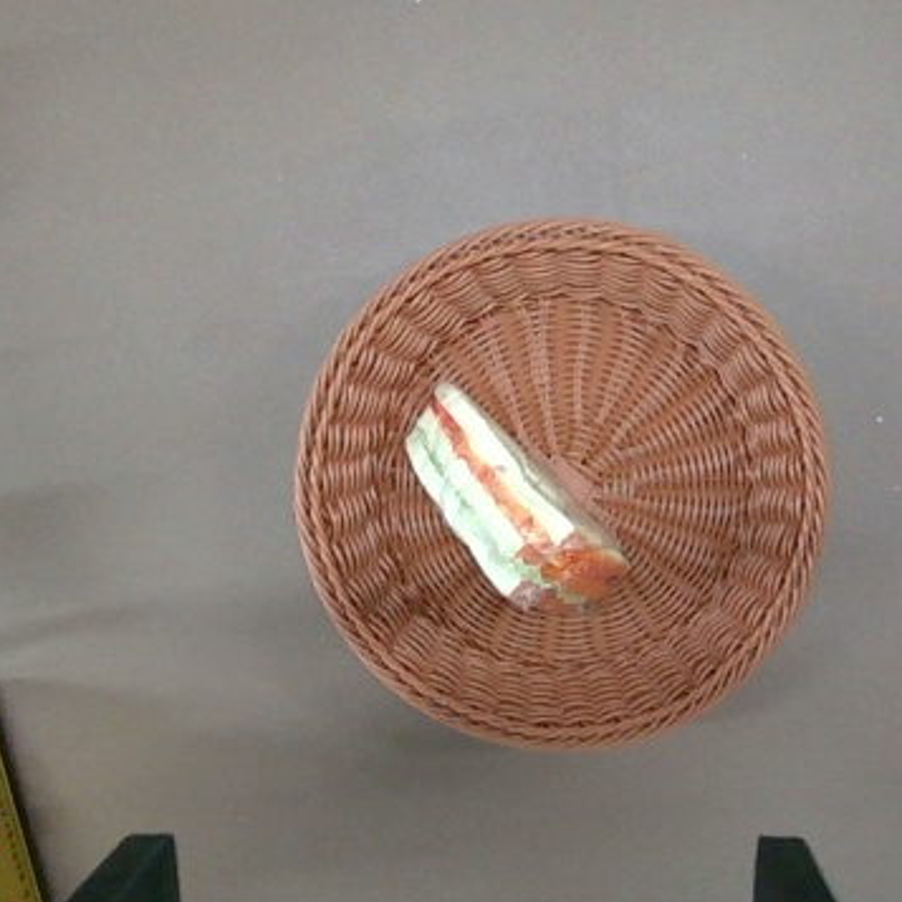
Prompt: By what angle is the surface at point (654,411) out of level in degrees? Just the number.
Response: 2

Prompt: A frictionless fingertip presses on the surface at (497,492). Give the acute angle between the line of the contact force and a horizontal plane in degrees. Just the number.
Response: 41

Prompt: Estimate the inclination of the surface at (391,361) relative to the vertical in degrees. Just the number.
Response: 38

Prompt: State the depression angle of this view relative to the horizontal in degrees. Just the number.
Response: 82

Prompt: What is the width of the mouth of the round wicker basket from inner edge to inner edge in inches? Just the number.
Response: 10.7

